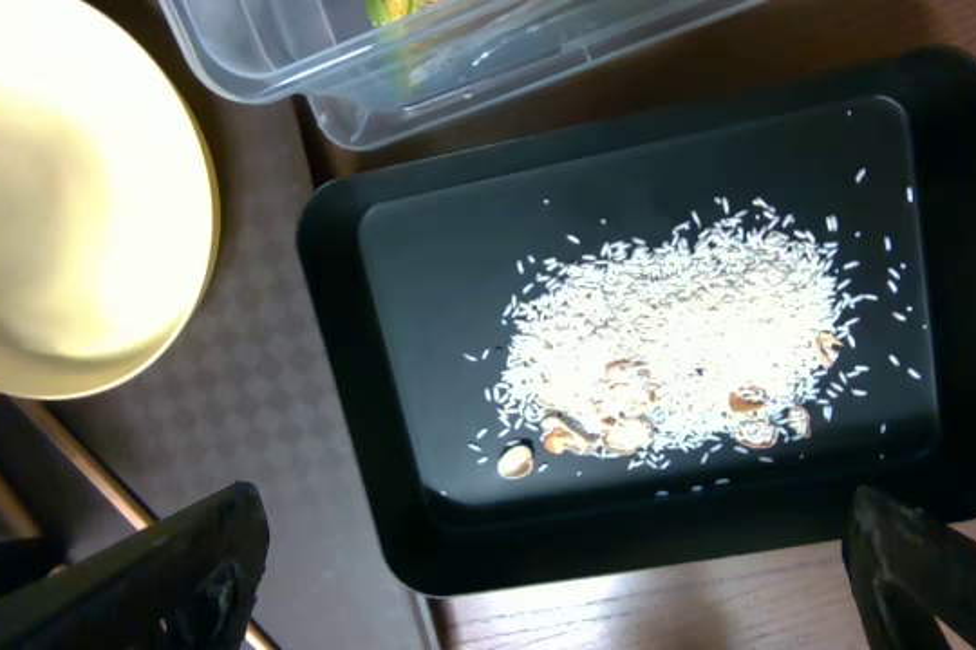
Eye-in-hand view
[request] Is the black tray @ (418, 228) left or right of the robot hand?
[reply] left
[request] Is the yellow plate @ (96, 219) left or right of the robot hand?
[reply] left
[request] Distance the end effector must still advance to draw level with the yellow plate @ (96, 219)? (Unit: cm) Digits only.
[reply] 19.9
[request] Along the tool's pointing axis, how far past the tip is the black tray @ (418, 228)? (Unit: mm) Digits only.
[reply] 190
